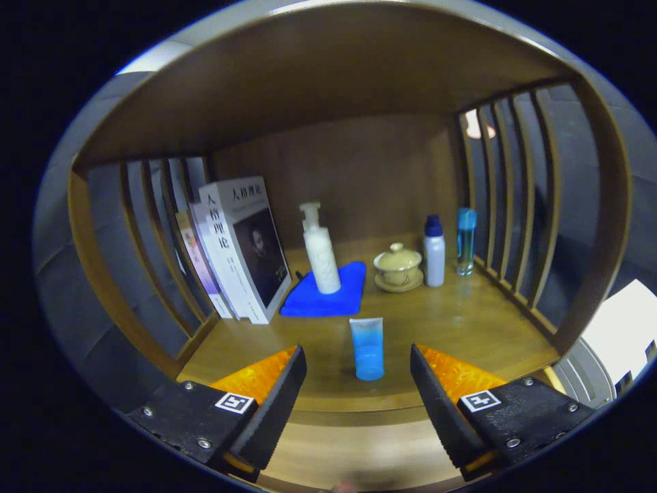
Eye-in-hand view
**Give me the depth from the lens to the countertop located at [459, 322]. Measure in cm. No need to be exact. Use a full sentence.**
The scene depth at the countertop located at [459, 322] is 25 cm.

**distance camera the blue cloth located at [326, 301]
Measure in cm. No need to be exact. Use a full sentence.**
The camera is separated from the blue cloth located at [326, 301] by 36 cm.

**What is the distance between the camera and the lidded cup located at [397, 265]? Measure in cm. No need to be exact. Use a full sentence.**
The lidded cup located at [397, 265] appears at a camera distance of 35 cm.

